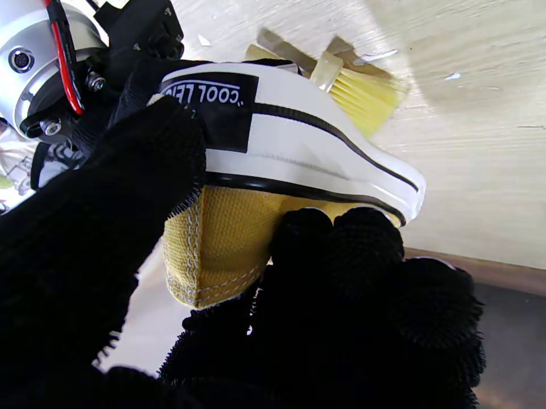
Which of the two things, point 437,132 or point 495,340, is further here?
point 495,340

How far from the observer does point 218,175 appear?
10.0 centimetres

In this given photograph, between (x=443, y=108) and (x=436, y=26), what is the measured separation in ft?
0.266

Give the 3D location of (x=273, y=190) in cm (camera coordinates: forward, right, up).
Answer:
(10.8, 0.0, 0.5)

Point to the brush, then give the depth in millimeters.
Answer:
(363,96), 294 millimeters

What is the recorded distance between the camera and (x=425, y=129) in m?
0.326

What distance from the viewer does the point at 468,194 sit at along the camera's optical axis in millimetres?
385

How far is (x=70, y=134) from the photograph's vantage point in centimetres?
16.9

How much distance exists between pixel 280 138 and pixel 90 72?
0.393 feet

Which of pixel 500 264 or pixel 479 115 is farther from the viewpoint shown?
pixel 500 264

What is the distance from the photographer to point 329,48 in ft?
0.960

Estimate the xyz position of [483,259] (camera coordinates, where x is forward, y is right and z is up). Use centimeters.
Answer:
(51.0, 33.5, -8.8)

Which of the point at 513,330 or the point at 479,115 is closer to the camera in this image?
the point at 479,115

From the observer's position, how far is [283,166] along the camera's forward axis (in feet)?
0.356

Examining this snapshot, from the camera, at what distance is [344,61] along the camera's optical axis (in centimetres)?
29.8

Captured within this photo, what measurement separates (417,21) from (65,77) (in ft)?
0.777

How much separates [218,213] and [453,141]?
0.998ft

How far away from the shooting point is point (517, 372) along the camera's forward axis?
40.5 cm
